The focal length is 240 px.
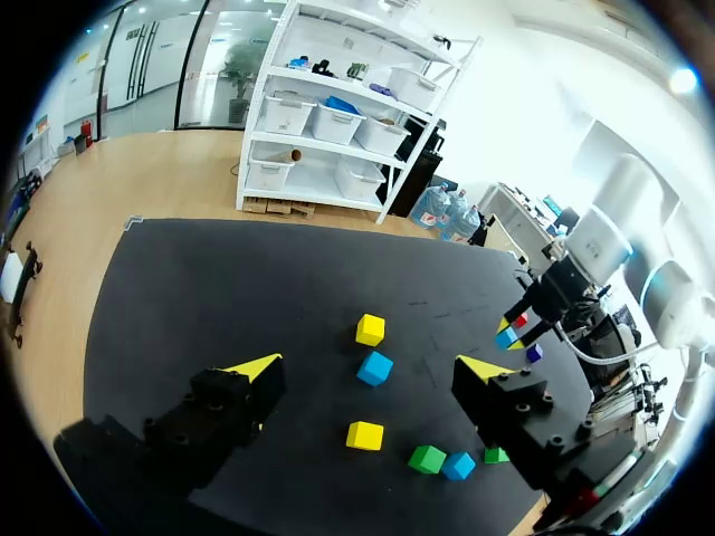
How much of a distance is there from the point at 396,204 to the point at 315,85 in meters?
1.200

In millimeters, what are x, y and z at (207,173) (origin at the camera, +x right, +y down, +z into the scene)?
(-1304, -805, 1455)

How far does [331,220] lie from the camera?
5.482ft

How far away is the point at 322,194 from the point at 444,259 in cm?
123.0

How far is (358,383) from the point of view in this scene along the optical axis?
0.897 feet

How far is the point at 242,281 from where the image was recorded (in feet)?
0.970

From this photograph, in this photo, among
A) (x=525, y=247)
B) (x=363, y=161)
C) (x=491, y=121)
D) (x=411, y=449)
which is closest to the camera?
(x=411, y=449)

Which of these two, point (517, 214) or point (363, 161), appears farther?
point (517, 214)

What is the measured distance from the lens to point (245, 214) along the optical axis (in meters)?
1.362

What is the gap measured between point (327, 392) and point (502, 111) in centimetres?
273.6

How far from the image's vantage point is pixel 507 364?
399mm

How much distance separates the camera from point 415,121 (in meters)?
1.536

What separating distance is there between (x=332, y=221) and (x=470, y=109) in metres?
1.717

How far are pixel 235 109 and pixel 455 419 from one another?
320.9cm

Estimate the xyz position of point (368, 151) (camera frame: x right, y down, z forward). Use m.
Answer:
(0.000, -0.772, 1.355)

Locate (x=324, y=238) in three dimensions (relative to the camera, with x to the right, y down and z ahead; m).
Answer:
(-0.080, -0.064, 0.426)

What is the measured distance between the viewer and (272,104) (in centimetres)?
93.5

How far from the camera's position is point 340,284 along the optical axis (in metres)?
0.369

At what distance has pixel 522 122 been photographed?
70.84 inches

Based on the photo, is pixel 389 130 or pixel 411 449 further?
pixel 389 130

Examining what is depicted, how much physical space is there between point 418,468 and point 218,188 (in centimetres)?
188.4

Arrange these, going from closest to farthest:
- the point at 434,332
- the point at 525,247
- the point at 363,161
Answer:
the point at 434,332
the point at 363,161
the point at 525,247
